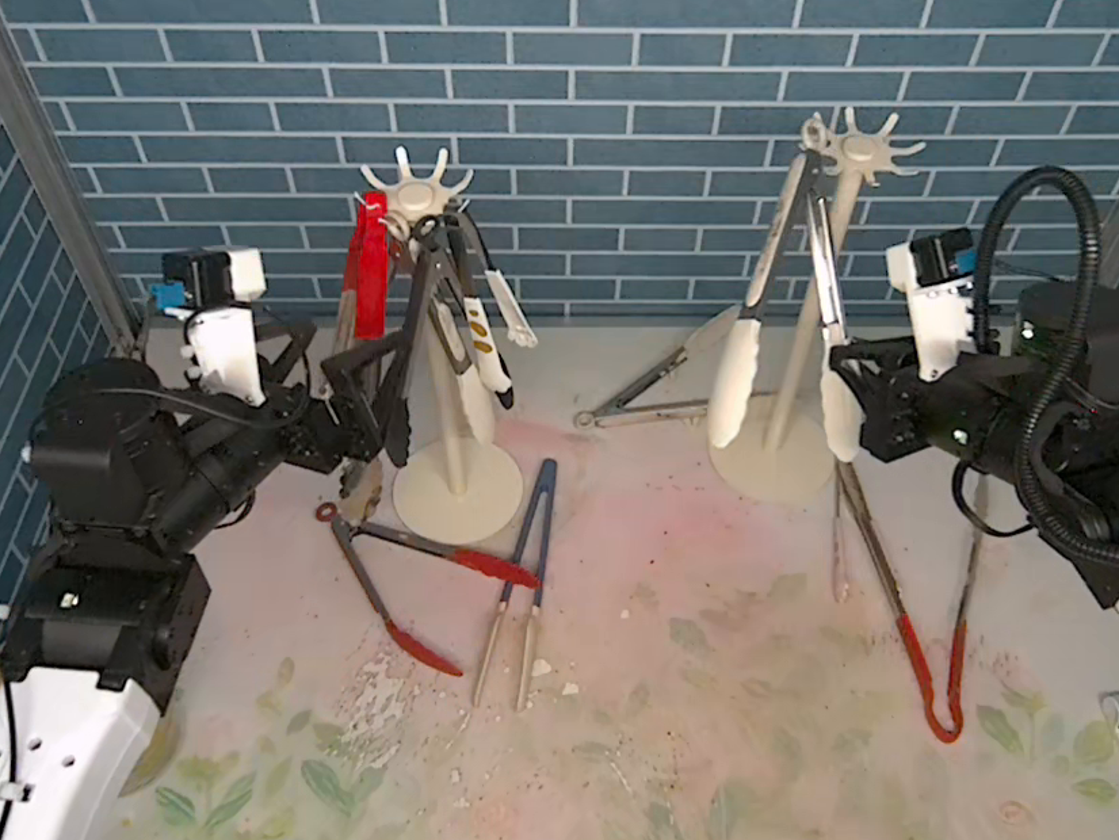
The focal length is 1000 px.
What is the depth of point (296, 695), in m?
0.929
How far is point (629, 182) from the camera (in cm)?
110.7
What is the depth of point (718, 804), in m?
0.865
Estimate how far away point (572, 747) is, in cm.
89.6
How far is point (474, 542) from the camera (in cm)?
103.7
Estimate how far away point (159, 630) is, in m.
0.507
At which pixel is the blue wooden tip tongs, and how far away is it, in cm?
(547, 469), 108.1 cm
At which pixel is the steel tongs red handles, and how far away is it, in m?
(950, 729), 0.902 m
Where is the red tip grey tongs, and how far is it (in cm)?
(496, 568), 99.9 cm
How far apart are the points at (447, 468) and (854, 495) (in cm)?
42.8
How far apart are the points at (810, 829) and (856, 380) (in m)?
0.409
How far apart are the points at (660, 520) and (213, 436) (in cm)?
57.9
